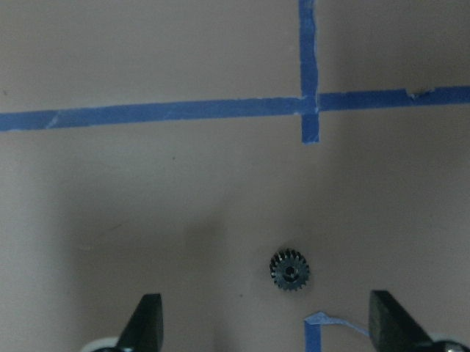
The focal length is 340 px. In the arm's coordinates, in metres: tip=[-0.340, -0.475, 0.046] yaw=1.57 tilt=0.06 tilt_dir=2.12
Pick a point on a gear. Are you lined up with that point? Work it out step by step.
Gear: pixel (289, 268)
Where the gripper would land: (255, 270)
Gap right in the picture ≈ 0.019 m
Gap up in the picture ≈ 0.002 m
Picture right, in the arm's axes = (cos(yaw), sin(yaw)) = (cos(1.57), sin(1.57)) = (0.001, 1.000)
Picture up, in the arm's axes = (-sin(yaw), cos(yaw)) = (-1.000, 0.001)
Move = gap right * picture right + gap up * picture up = 0.019 * (0.001, 1.000) + 0.002 * (-1.000, 0.001) = (-0.002, 0.019) m
Target = tip + move = (-0.340, -0.475) + (-0.002, 0.019) = (-0.342, -0.456) m
Distance to move = sqrt((-0.002)^2 + 0.019^2) = 0.019 m
Lined up (within 0.02 m)? 0.019 < 0.02, so yes
